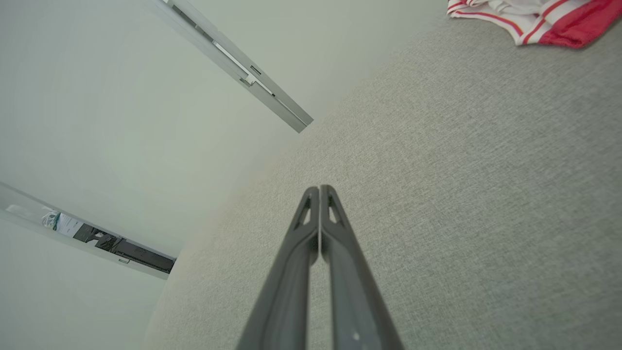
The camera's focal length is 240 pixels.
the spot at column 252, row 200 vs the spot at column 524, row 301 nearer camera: the spot at column 524, row 301
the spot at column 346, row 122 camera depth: 35 centimetres
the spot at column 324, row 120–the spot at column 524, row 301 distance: 35 centimetres
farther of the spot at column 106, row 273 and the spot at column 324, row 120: the spot at column 106, row 273
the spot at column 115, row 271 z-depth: 91 centimetres
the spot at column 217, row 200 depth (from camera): 104 centimetres
